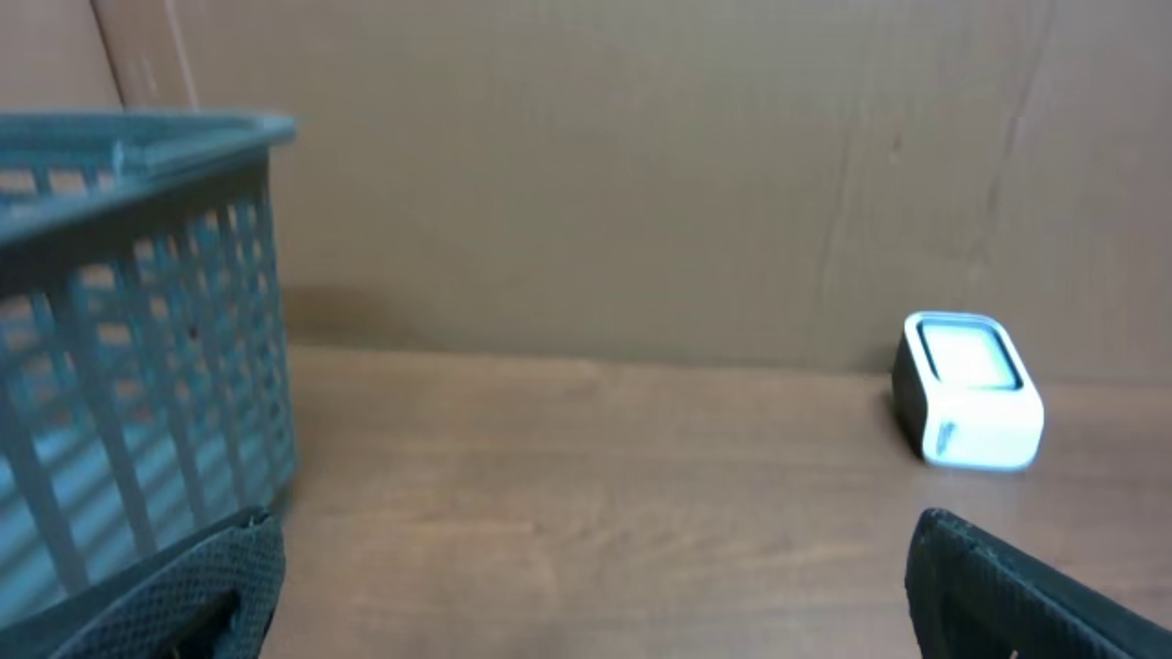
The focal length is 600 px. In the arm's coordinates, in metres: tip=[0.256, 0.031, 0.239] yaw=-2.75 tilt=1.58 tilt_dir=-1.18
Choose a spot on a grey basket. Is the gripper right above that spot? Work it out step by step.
Grey basket: pixel (149, 445)
Going straight down, the gripper lands: below the image
Offset right in the image ≈ -0.207 m
Offset up in the image ≈ 0.156 m
Image right, in the arm's axes = (cos(yaw), sin(yaw)) = (cos(-2.75), sin(-2.75)) = (-0.924, -0.382)
Image up, in the arm's axes = (-sin(yaw), cos(yaw)) = (0.382, -0.924)
Move = offset right × image right + offset up × image up = -0.207 × (-0.924, -0.382) + 0.156 × (0.382, -0.924) = (0.251, -0.065) m
Goal = tip + move = (0.256, 0.031) + (0.251, -0.065) = (0.507, -0.034) m
Distance to move = √(0.251² + (-0.065)²) = 0.259 m
Lined up (within 0.02 m)? 0.259 ≥ 0.02, so no
